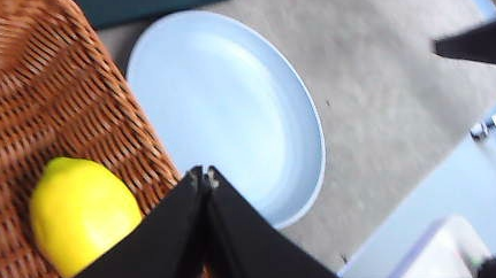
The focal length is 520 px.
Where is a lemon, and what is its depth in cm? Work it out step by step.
Position in the image: (84, 213)
Edges: (34, 240), (116, 176)
Apparent span = sqrt((116 - 34)^2 + (240 - 176)^2) = 104 px
Physical span: about 5.6 cm
Distance from the camera = focal length * physical span / apparent span = 520 * 5.6 / 104 = 28.0 cm
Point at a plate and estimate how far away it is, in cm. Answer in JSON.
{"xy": [226, 114], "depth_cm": 46.9}
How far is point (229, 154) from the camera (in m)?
0.448
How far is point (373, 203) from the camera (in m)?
0.525
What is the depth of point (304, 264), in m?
0.084
